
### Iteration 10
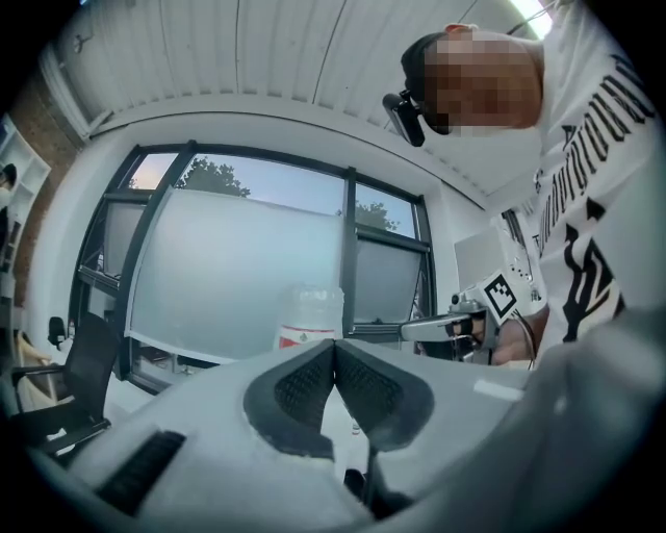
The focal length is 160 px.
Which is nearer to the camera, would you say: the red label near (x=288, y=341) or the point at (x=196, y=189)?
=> the red label near (x=288, y=341)
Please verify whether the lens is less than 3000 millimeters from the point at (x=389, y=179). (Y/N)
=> Y
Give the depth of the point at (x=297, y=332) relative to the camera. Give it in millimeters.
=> 499 millimeters

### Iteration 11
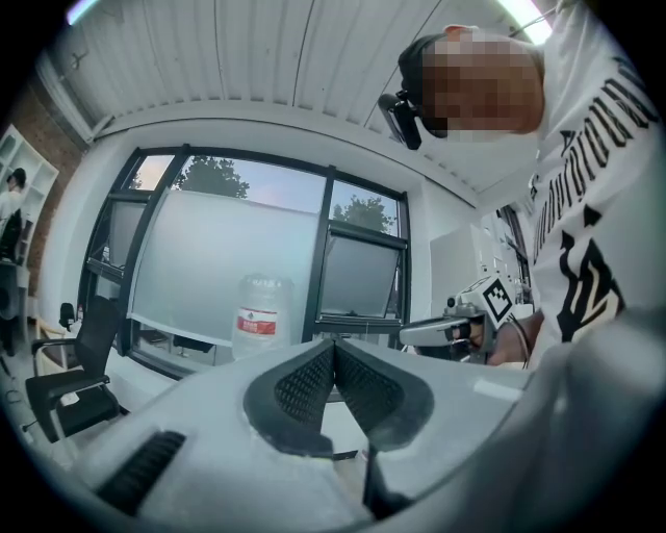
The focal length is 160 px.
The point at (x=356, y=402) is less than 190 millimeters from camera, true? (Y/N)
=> Y
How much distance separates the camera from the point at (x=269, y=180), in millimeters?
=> 1384 millimeters
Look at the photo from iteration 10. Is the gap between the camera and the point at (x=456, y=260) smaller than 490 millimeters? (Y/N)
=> N
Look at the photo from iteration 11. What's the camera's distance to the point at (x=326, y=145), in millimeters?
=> 1279 millimeters
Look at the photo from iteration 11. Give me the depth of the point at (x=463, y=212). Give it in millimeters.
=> 1659 millimeters
